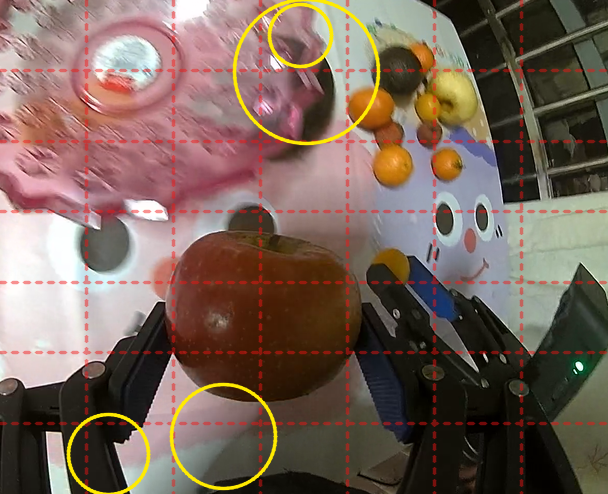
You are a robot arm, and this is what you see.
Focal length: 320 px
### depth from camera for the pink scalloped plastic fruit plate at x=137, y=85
Roughly 20.0 centimeters.

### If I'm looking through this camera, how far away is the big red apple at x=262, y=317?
Roughly 7.8 centimeters.

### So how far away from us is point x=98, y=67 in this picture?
Roughly 18.2 centimeters.

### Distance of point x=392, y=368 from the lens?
Roughly 8.3 centimeters.

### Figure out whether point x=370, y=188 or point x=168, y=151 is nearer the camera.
Point x=168, y=151.

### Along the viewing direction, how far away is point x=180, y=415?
Roughly 21.5 centimeters.

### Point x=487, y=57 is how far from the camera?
Roughly 51.5 centimeters.

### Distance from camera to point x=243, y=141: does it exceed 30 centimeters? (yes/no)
No.

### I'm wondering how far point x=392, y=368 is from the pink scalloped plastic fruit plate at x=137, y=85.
Roughly 25.1 centimeters.

